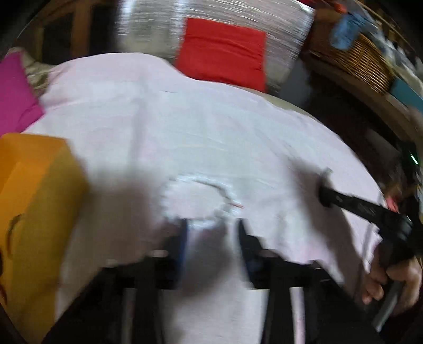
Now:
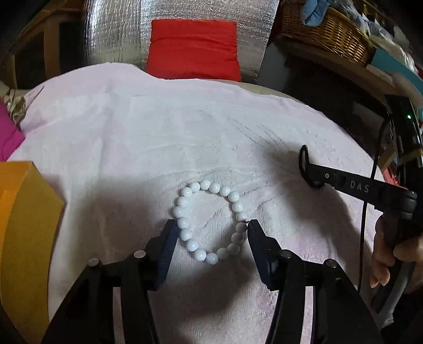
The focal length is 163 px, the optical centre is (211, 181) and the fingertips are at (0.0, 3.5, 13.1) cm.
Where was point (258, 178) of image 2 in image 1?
[277, 189]
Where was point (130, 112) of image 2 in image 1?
[160, 106]
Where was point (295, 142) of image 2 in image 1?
[311, 161]
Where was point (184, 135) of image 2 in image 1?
[213, 138]
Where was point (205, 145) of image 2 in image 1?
[232, 151]
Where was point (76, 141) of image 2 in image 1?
[103, 125]
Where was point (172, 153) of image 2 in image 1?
[201, 154]
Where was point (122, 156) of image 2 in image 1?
[153, 149]
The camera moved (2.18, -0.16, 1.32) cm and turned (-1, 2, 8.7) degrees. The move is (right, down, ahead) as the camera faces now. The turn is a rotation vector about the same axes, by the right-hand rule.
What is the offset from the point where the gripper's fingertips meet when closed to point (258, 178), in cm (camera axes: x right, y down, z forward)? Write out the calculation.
Match in image 1: (277, 189)
Lens distortion: too large to triangulate
Estimated depth ≈ 17.5 cm
Right of the camera ≈ 5.2 cm
Down from the camera ≈ -0.4 cm
From the fingertips = (right, down, depth) - fingertips = (5.2, -0.4, 17.5) - (0.0, 3.5, 13.1) = (5.2, -3.9, 4.4) cm
Between the fingers? no
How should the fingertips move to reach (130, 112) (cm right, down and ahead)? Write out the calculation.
Match in image 1: (160, 106)
Lens distortion: too large to triangulate
Estimated depth ≈ 24.3 cm
Right of the camera ≈ -14.3 cm
Down from the camera ≈ -12.3 cm
From the fingertips = (right, down, depth) - fingertips = (-14.3, -12.3, 24.3) - (0.0, 3.5, 13.1) = (-14.3, -15.8, 11.2) cm
Between the fingers? no
